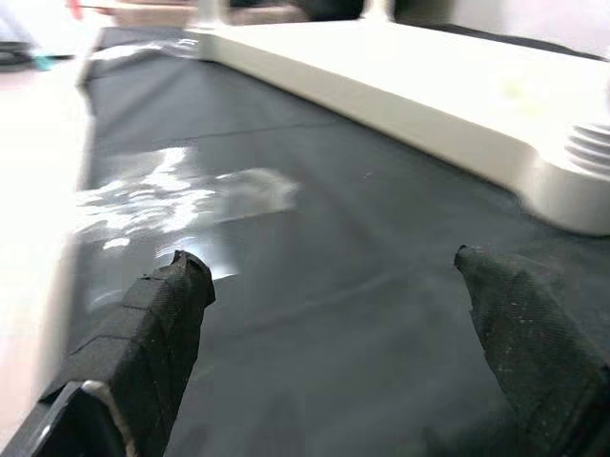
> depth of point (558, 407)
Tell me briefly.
Estimated at 6.8 cm.
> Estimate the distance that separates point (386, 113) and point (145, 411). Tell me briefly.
approx 29.7 cm
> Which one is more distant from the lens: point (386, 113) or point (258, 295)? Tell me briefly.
Point (386, 113) is further.
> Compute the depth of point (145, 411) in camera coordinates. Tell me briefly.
Approximately 6.9 cm.
